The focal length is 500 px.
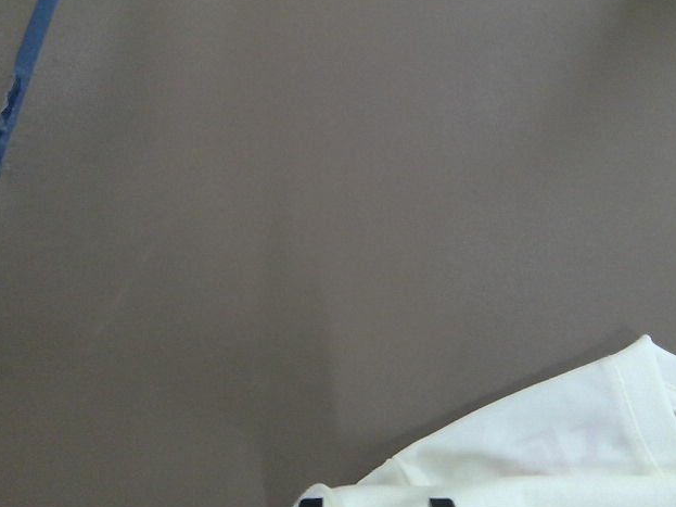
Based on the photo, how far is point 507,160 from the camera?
0.857 feet

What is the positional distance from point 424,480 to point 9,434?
0.548ft

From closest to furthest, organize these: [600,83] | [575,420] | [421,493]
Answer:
[421,493], [575,420], [600,83]

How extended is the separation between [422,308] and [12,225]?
0.614 ft

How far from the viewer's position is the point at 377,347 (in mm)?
224

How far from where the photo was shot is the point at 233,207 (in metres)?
0.237

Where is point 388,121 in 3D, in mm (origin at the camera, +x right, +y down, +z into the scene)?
(26, -68, 261)

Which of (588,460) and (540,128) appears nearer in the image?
(588,460)

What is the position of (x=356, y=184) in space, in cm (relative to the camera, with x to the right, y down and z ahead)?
(0.9, -3.4, 24.8)

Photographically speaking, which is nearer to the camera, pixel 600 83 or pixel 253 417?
pixel 253 417

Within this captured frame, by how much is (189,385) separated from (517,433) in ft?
0.463

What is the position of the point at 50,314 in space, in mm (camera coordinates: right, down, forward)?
(-122, 26, 214)

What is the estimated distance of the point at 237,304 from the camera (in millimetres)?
224

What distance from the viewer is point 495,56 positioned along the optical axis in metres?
0.281

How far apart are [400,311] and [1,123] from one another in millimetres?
207

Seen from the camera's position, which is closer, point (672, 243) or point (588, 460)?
point (588, 460)

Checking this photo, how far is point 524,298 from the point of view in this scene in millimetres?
239

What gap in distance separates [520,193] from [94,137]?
210mm

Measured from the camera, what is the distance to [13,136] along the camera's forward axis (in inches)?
9.33

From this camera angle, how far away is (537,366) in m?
0.230

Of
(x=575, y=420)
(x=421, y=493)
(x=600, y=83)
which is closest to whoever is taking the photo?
(x=421, y=493)

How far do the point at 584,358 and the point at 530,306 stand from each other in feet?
0.111

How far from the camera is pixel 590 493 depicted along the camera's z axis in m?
0.209
